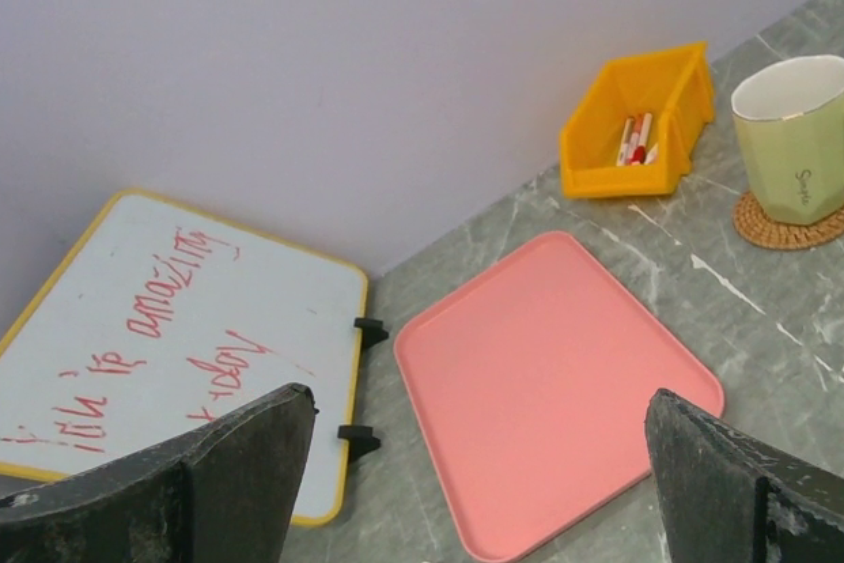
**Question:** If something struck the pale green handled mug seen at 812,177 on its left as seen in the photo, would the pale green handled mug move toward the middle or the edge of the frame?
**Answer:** The edge

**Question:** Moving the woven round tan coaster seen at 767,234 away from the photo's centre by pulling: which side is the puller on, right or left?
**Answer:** Right

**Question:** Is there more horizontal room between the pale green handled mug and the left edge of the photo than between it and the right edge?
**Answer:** Yes

